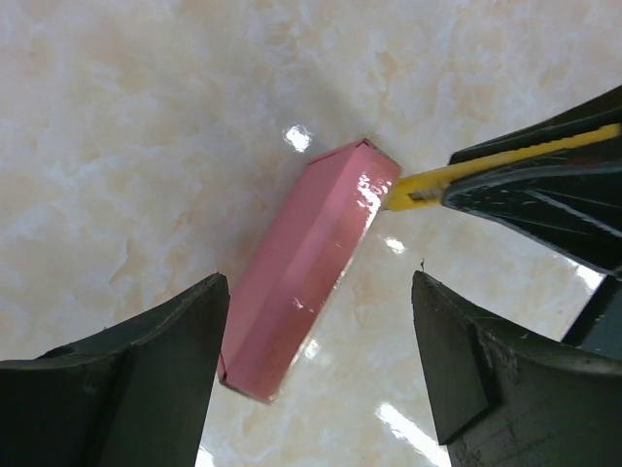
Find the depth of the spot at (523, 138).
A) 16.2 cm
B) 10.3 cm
A
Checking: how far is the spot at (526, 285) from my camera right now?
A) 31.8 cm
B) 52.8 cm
A
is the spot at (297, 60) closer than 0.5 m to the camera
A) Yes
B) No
A
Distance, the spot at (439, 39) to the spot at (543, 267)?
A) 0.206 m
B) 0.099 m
A
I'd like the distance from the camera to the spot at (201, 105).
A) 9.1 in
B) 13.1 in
A
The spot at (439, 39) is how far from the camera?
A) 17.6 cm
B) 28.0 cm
B
